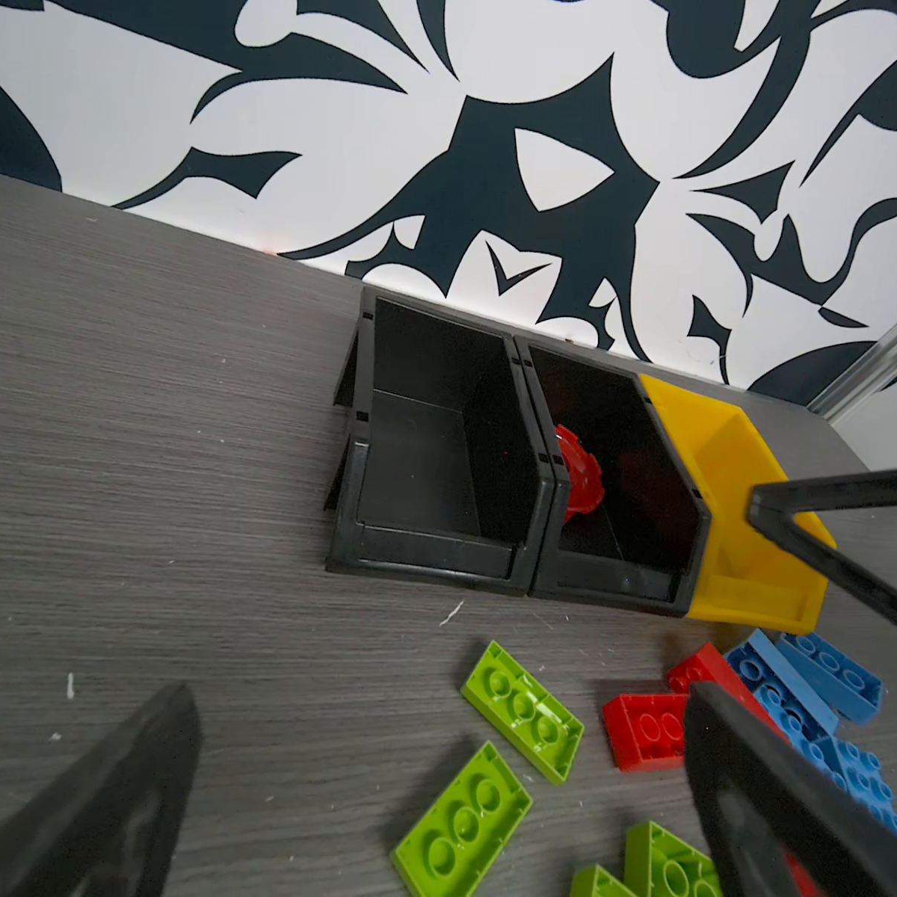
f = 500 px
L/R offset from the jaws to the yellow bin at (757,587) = 23.7 centimetres right
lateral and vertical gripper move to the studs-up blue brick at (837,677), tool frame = 29.2 centimetres right, 22.2 centimetres down
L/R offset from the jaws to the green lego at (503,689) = 4.1 centimetres right
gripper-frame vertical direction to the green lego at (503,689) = down
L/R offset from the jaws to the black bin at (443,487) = 1.1 centimetres right
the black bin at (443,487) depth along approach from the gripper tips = 25.0 centimetres
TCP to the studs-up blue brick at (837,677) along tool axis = 18.2 centimetres
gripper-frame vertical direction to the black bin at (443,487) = down
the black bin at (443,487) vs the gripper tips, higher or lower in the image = higher
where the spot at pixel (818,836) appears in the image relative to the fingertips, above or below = below
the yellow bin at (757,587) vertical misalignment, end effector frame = 17.1 centimetres down
